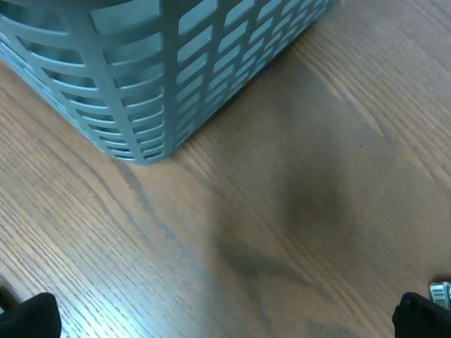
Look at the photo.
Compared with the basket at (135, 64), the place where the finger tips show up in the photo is lower.
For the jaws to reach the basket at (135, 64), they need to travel 4.1 cm left, 5.5 cm up and 9.7 cm forward.
